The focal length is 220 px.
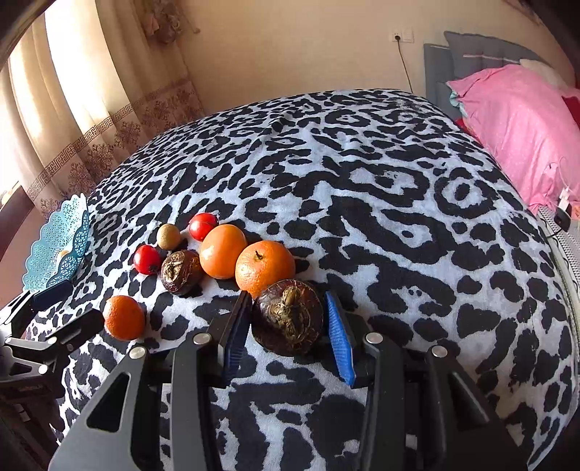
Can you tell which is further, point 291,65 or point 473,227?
point 291,65

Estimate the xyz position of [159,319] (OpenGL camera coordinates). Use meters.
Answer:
(-0.108, -0.068, -0.157)

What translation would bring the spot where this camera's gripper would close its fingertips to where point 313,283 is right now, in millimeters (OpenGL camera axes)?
(16, 6, -21)

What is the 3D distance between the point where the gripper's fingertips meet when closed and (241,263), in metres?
0.038

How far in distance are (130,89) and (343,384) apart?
1389 mm

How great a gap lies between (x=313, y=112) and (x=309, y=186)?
0.698 ft

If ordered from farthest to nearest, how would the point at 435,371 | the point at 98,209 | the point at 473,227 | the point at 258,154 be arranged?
the point at 98,209 → the point at 258,154 → the point at 473,227 → the point at 435,371

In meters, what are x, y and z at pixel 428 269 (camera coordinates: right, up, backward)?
(0.098, -0.021, -0.133)

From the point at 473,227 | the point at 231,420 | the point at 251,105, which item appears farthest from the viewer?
the point at 251,105

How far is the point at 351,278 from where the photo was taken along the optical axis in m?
0.146

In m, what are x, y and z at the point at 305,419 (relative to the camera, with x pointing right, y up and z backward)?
(0.009, -0.101, -0.095)

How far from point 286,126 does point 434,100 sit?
1.514m

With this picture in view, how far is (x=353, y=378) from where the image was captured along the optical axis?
0.061 metres

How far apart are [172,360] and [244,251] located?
88mm

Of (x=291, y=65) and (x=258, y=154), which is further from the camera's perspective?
(x=291, y=65)

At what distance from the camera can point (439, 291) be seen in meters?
0.121

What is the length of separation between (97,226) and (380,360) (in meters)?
0.440

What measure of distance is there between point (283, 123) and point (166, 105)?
1.273 metres

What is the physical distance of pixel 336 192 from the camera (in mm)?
200

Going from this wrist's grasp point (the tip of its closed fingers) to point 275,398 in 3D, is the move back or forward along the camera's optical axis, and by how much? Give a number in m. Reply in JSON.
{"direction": "back", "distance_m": 0.023}

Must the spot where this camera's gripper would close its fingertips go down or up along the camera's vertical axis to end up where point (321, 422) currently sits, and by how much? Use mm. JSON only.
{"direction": "down", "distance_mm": 65}

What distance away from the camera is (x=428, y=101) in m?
0.311

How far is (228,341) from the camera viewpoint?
74 millimetres

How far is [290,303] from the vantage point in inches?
4.15

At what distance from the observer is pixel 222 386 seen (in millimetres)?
63

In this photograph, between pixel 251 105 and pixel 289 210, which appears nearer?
pixel 289 210

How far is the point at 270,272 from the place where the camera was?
5.24 inches
